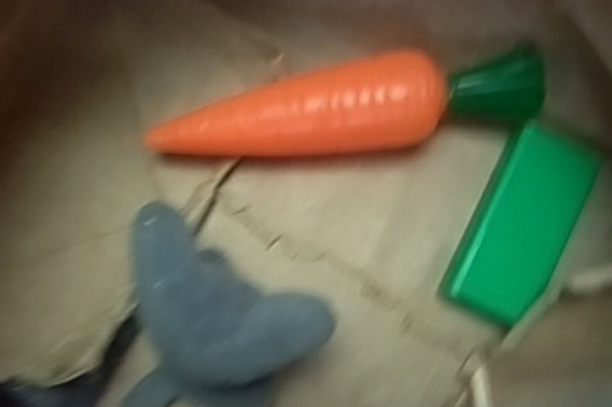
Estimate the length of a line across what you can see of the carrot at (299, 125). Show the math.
True span ≈ 2.6 cm
Edge pixels: (287, 77), (307, 157)
Span in pixels = √((307 - 287)² + (157 - 77)²) = 82 px
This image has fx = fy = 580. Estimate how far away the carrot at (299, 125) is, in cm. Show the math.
Distance from the camera = focal length × true span / span in pixels = 580 × 2.6 / 82 = 18.4 cm
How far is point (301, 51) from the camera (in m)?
0.204
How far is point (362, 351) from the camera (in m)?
0.199
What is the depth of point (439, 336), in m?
0.198
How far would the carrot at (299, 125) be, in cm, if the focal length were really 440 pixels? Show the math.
Distance from the camera = focal length × true span / span in pixels = 440 × 2.6 / 82 = 14.0 cm
